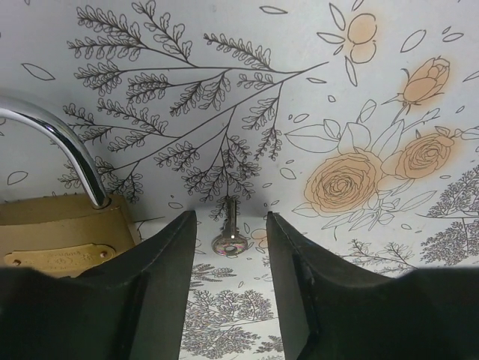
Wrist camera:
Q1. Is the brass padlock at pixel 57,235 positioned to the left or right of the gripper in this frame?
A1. left

